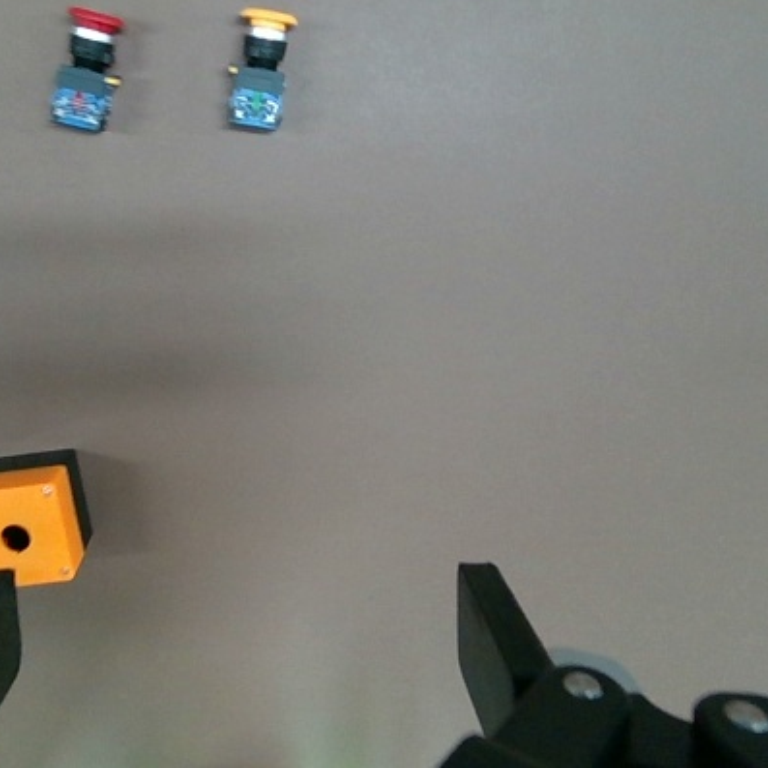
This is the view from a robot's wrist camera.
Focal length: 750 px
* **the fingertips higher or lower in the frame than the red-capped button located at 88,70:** lower
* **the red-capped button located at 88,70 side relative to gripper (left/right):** left
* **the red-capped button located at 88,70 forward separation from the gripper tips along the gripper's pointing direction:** 36 cm
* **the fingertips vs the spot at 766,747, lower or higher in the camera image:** higher
